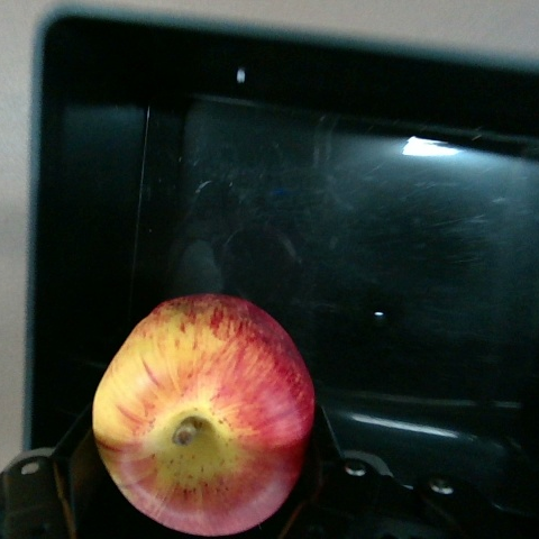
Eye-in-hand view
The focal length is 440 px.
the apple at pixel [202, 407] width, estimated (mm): 65
